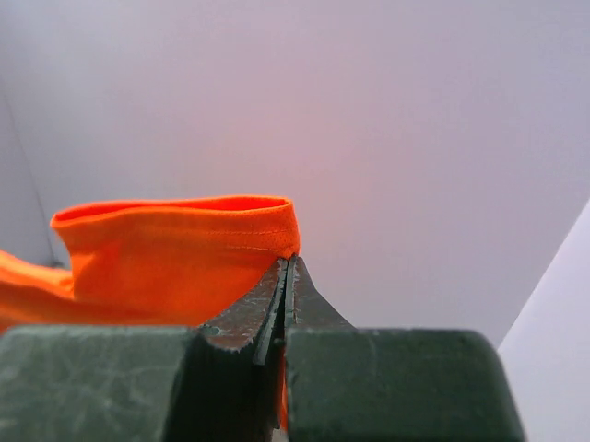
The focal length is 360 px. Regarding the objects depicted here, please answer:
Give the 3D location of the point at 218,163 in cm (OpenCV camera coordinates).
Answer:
(-17.2, -11.4, 73.9)

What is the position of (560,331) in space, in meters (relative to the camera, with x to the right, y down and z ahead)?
(0.389, 0.170, 0.539)

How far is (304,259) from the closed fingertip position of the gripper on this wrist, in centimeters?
64.5

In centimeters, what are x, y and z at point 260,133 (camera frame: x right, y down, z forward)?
(-7.8, -15.9, 67.9)

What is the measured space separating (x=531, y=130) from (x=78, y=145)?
0.91 metres

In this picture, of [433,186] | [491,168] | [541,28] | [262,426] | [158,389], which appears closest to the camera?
[158,389]

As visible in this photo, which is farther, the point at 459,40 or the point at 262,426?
the point at 459,40

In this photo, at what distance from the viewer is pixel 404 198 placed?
654mm

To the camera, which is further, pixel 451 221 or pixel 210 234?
pixel 451 221

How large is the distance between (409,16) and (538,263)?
0.47 metres

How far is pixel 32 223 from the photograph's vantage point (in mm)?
982

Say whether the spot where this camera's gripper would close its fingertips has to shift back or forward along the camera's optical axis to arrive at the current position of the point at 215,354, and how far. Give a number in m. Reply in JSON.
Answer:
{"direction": "back", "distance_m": 0.108}

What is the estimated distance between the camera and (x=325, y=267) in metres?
0.79

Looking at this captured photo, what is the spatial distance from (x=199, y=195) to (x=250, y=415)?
76.8 centimetres

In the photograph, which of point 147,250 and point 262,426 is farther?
point 147,250

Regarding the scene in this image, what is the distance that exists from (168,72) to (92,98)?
20.8 cm

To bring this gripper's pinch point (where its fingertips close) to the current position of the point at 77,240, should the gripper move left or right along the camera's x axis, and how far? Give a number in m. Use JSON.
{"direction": "left", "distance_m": 0.124}

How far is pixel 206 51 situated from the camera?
0.63 metres

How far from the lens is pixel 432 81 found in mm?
546

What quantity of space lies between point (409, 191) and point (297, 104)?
25.1cm

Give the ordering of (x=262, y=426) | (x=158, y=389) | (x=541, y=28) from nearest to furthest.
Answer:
(x=158, y=389) → (x=262, y=426) → (x=541, y=28)

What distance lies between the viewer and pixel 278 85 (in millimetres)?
623

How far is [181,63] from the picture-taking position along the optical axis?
0.66 meters

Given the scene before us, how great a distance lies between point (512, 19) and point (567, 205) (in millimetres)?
296

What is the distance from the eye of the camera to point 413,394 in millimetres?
30

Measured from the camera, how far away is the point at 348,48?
56.1 cm

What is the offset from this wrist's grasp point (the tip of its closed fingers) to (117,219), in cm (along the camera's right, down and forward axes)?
(-9.5, -1.8, 4.7)
